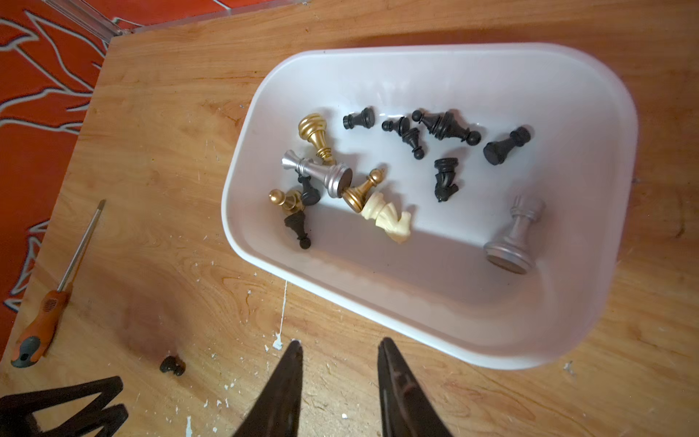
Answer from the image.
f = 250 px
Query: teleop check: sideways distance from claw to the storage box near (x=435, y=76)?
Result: 65 millimeters to the right.
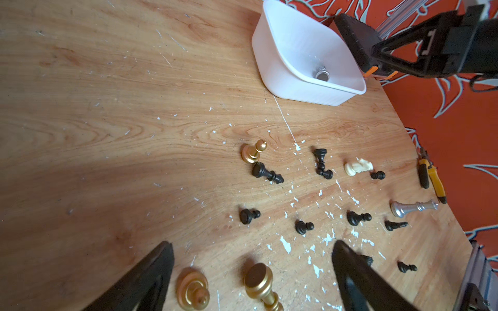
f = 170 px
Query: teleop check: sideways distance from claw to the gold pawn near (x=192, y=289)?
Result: 48 millimeters to the left.
